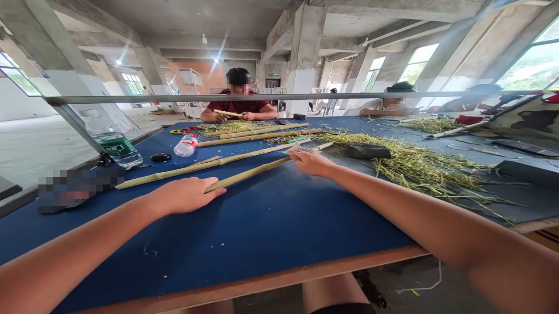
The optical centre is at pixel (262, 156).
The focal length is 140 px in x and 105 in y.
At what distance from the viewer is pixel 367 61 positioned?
5398 mm

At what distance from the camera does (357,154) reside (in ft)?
1.618

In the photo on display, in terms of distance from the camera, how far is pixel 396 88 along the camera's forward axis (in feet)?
4.408

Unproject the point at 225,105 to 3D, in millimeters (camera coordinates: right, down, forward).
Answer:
(-324, -592, 1209)

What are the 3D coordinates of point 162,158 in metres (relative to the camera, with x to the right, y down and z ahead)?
(-0.362, 0.013, 0.497)

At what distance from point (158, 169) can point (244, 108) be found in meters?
1.020

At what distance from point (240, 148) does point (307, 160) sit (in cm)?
31.2

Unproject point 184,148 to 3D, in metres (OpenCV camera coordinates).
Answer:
(-0.292, -0.038, 0.514)

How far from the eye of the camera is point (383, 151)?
19.09 inches

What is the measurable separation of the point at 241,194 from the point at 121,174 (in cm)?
38.1

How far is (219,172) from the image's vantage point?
422mm

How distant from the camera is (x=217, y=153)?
0.548 m

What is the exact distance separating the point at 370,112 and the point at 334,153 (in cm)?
122.8

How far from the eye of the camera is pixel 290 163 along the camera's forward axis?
44.1cm

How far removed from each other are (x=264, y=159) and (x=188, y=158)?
0.933 ft

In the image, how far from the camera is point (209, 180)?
12.29 inches

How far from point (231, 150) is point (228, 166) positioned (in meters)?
0.139

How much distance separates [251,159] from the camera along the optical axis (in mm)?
490
